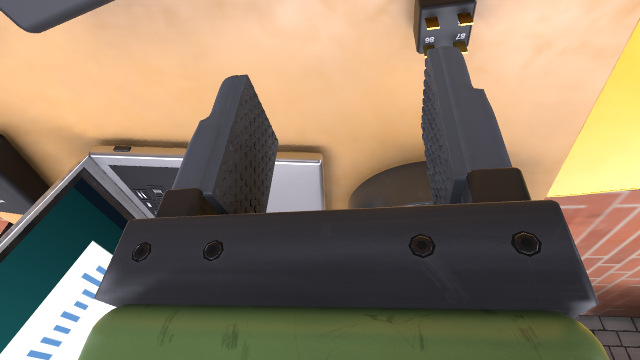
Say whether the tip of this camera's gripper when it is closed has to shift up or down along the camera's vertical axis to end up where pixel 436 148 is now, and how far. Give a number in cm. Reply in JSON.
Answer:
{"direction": "down", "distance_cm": 2.1}

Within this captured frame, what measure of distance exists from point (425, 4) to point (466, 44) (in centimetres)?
3.4

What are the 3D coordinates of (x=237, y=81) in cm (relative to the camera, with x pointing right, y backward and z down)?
(-2.9, -11.7, -3.5)

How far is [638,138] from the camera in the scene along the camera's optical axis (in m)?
0.639

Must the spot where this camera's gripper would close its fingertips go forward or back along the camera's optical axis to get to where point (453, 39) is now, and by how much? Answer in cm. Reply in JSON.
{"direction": "forward", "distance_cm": 5.2}

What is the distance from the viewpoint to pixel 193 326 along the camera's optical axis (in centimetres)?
6.1

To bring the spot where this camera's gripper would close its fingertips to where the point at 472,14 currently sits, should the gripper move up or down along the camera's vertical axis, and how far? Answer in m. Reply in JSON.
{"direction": "up", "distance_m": 0.055}

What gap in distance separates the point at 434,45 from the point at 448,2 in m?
0.023

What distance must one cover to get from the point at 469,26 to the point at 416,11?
29 millimetres

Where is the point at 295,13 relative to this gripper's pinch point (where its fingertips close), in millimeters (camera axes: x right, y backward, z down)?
(-23, -73, -72)

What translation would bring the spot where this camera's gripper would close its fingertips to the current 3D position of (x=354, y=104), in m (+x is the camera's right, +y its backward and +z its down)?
(0.019, -0.128, -0.029)

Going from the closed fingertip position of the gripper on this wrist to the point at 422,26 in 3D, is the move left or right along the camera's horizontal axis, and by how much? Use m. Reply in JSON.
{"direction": "right", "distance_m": 0.047}

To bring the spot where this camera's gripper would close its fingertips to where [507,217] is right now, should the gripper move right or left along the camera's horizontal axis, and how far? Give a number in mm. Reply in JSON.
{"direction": "right", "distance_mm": 27}

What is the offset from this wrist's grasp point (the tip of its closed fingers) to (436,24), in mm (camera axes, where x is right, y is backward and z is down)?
(51, -38, -49)

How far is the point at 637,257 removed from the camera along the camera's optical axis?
6.592ft

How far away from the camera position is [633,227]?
5.700 feet

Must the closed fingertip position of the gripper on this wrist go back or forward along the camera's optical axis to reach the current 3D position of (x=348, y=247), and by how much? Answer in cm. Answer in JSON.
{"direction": "back", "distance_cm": 6.3}

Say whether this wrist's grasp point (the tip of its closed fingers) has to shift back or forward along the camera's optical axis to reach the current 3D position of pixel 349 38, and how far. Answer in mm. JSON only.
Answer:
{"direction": "forward", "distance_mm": 84}

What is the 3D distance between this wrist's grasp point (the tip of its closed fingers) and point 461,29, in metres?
0.096

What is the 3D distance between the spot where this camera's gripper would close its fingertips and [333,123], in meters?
0.147
